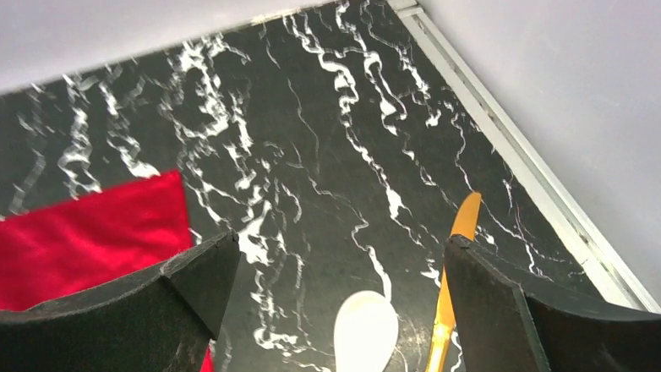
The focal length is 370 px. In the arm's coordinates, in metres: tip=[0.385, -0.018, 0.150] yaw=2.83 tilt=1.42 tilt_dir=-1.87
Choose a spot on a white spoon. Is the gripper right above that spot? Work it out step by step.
White spoon: at (368, 322)
Spot straight below the gripper: (356, 316)
Gap right in the image ≈ 0.008 m
Gap up in the image ≈ -0.004 m
Image right, in the arm's axes = (cos(yaw), sin(yaw)) = (cos(2.83), sin(2.83)) = (-0.952, 0.307)
Image up, in the arm's axes = (-sin(yaw), cos(yaw)) = (-0.307, -0.952)
Move = gap right · image right + gap up · image up = 0.008 · (-0.952, 0.307) + (-0.004) · (-0.307, -0.952) = (-0.006, 0.006) m
Target = tip + move = (0.385, -0.018) + (-0.006, 0.006) = (0.379, -0.012) m
Length of the move = √((-0.006)² + 0.006²) = 0.008 m
Lined up (within 0.02 m)? 0.008 < 0.02, so yes
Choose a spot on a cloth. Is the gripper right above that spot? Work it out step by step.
Cloth: at (94, 237)
Spot straight below the gripper: (356, 316)
Gap right in the image ≈ -0.227 m
Gap up in the image ≈ 0.075 m
Image right, in the arm's axes = (cos(yaw), sin(yaw)) = (cos(2.83), sin(2.83)) = (-0.952, 0.307)
Image up, in the arm's axes = (-sin(yaw), cos(yaw)) = (-0.307, -0.952)
Move = gap right · image right + gap up · image up = -0.227 · (-0.952, 0.307) + 0.075 · (-0.307, -0.952) = (0.193, -0.141) m
Target = tip + move = (0.385, -0.018) + (0.193, -0.141) = (0.578, -0.159) m
Length of the move = √(0.193² + (-0.141)²) = 0.239 m
Lined up (within 0.02 m)? 0.239 ≥ 0.02, so no
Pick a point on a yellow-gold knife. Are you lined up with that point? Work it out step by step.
Yellow-gold knife: at (467, 214)
Spot straight below the gripper: (356, 316)
Gap right in the image ≈ 0.094 m
Gap up in the image ≈ 0.086 m
Image right, in the arm's axes = (cos(yaw), sin(yaw)) = (cos(2.83), sin(2.83)) = (-0.952, 0.307)
Image up, in the arm's axes = (-sin(yaw), cos(yaw)) = (-0.307, -0.952)
Move = gap right · image right + gap up · image up = 0.094 · (-0.952, 0.307) + 0.086 · (-0.307, -0.952) = (-0.116, -0.053) m
Target = tip + move = (0.385, -0.018) + (-0.116, -0.053) = (0.269, -0.071) m
Length of the move = √((-0.116)² + (-0.053)²) = 0.128 m
Lined up (within 0.02 m)? 0.128 ≥ 0.02, so no
